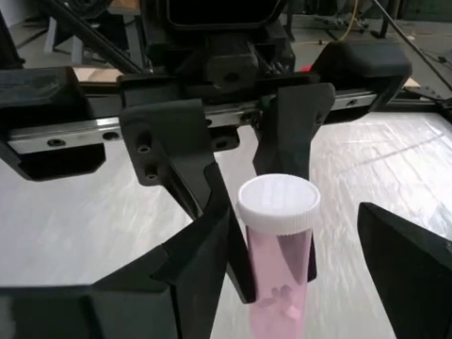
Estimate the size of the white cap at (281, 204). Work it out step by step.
Actual size ≈ 2.4 cm
Endpoints: (238, 204), (318, 204)
Size in the image = 318 - 238 = 80 px
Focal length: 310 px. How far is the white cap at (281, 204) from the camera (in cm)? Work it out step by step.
Distance = focal length · actual size / size in the image = 310 · 2.4 / 80 = 9.3 cm
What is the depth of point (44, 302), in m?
0.035
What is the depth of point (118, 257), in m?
0.279
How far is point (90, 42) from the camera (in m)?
0.433
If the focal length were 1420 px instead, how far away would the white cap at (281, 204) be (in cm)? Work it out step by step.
Distance = focal length · actual size / size in the image = 1420 · 2.4 / 80 = 42.6 cm
